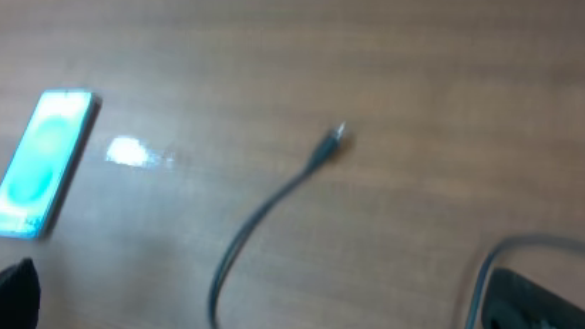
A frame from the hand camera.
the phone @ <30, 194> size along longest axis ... 0.15 m.
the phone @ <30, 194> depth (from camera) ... 0.41 m.
